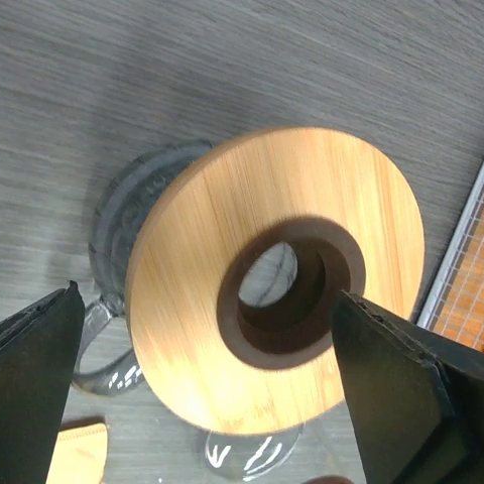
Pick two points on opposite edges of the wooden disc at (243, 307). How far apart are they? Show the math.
Actual span ≈ 11.5 cm
Opposite edges: (166, 405), (372, 146)
Apparent span = √((372 - 166)² + (405 - 146)²) = 331 px
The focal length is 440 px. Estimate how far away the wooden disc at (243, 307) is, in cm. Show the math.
Depth = focal length × actual span / apparent span = 440 × 11.5 / 331 = 15.3 cm
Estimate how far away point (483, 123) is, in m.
0.303
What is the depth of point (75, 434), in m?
0.262
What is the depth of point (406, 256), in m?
0.170
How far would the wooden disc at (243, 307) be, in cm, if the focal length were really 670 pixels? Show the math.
Depth = focal length × actual span / apparent span = 670 × 11.5 / 331 = 23.3 cm
